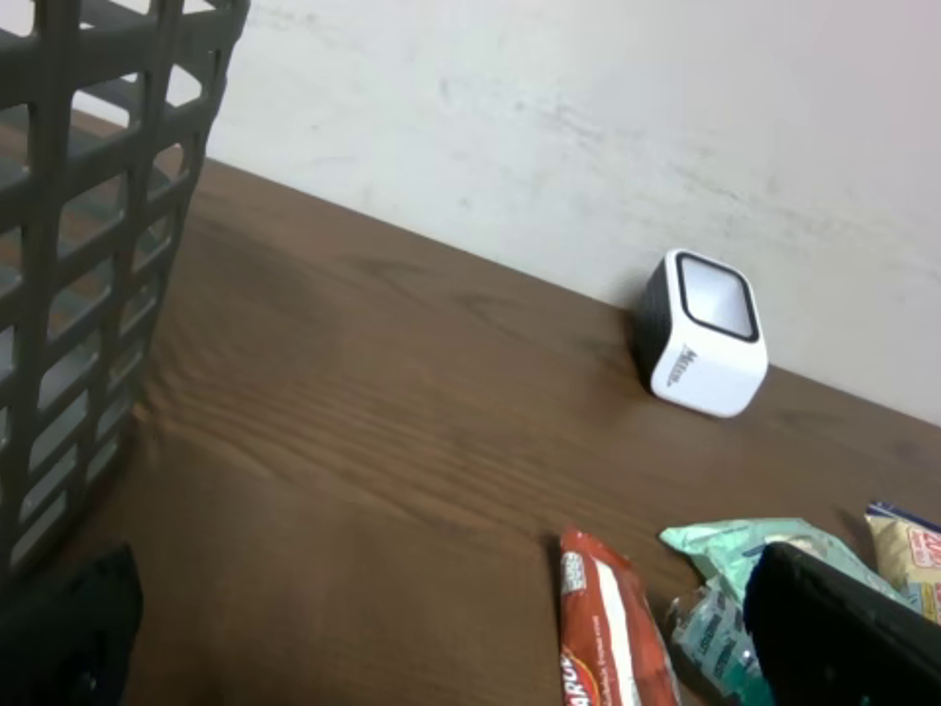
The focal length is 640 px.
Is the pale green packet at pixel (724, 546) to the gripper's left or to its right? right
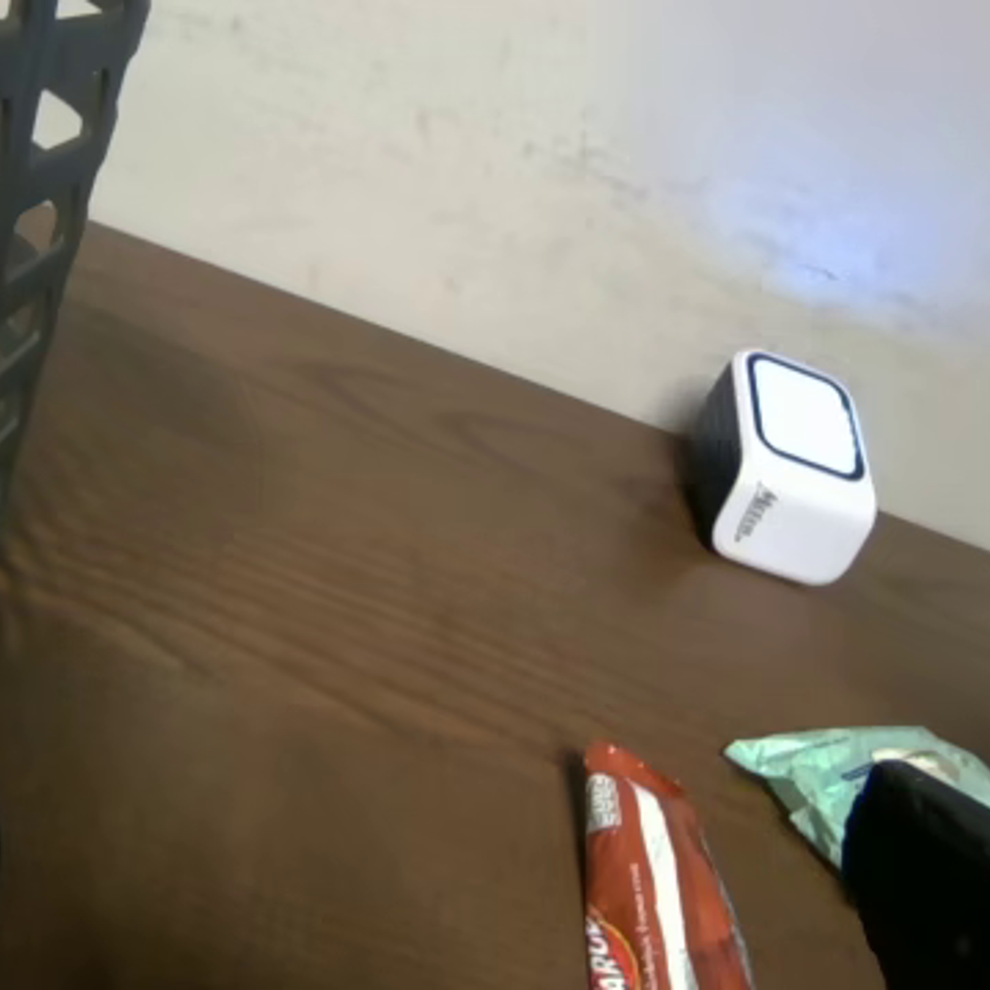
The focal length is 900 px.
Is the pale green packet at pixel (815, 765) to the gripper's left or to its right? right
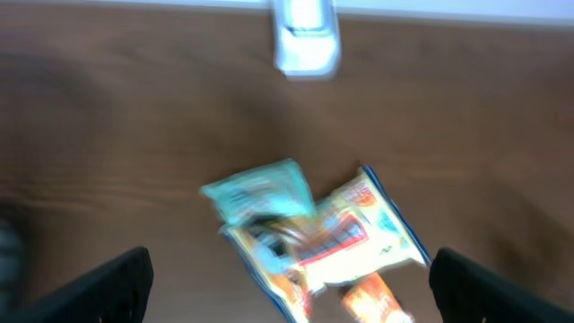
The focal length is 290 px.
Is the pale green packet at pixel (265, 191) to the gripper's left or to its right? left
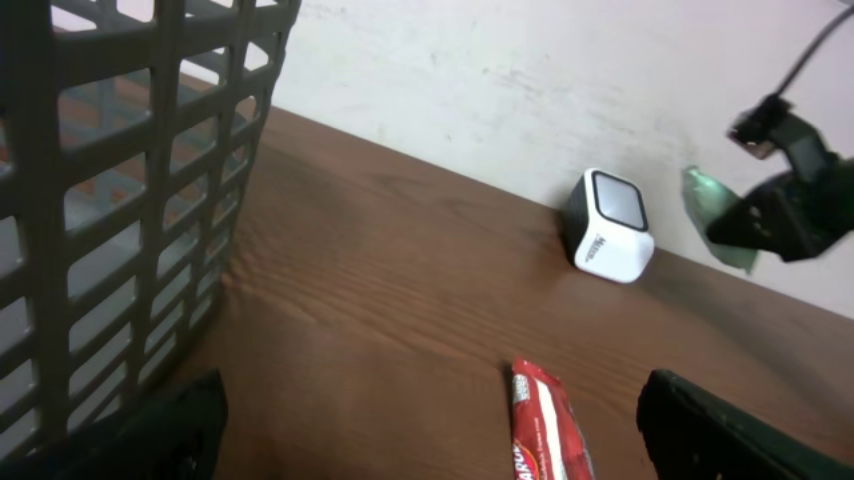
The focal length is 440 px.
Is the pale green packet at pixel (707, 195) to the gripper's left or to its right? right
